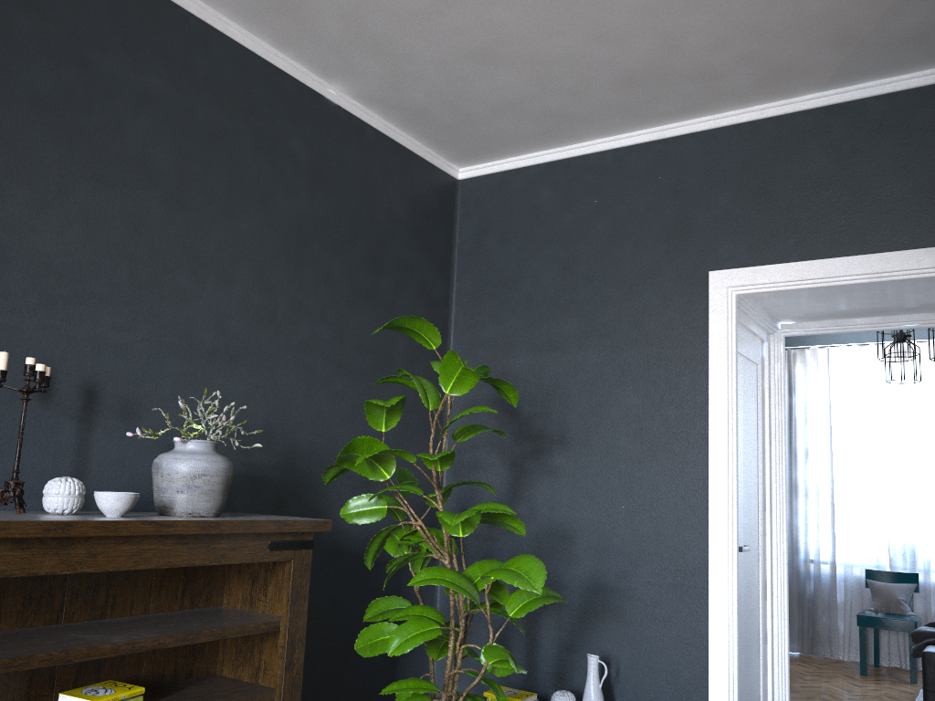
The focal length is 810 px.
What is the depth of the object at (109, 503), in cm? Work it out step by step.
Endpoints: (43, 494), (137, 499)
Real size ≈ 26.1 cm
Size in the image = √((137 − 43)² + (499 − 494)²) = 94 px
Depth = focal length × real size / size in the image = 810 × 26.1 / 94 = 224.9 cm
